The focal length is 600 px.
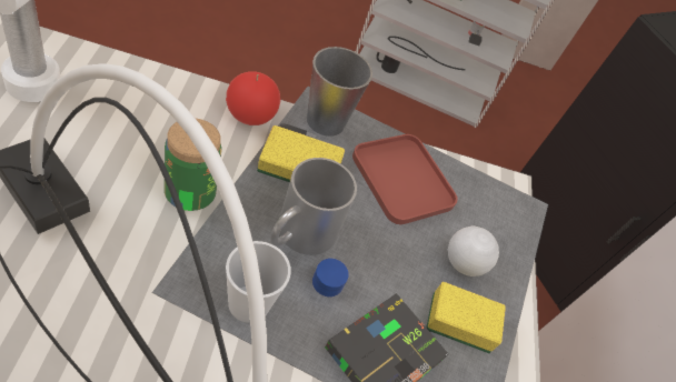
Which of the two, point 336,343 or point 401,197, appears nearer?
point 336,343

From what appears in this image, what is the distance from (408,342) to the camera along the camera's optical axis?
0.70 meters

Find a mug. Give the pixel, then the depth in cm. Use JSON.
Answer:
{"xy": [308, 219], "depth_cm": 70.9}

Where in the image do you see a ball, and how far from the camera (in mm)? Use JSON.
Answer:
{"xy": [473, 251], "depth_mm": 760}

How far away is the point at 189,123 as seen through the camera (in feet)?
1.56

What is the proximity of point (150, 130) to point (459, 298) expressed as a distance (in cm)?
47.3

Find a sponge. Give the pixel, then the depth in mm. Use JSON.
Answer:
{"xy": [291, 152], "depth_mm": 827}

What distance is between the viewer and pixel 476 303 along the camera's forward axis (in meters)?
0.74

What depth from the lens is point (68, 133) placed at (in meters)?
0.80

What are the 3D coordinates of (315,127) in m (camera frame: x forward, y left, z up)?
(0.895, 0.034, 0.095)

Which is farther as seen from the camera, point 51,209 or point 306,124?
point 306,124

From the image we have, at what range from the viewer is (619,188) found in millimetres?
1601

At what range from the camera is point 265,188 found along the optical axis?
32.11 inches

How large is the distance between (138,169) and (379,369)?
0.40 metres

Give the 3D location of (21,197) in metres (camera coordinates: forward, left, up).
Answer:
(0.688, 0.361, -0.007)

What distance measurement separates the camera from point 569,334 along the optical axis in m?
1.21

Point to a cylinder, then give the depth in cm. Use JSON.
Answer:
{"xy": [330, 277], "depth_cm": 72.4}

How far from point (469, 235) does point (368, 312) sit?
17.0 cm

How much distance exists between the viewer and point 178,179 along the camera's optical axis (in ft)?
2.34

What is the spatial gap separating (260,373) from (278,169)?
356mm
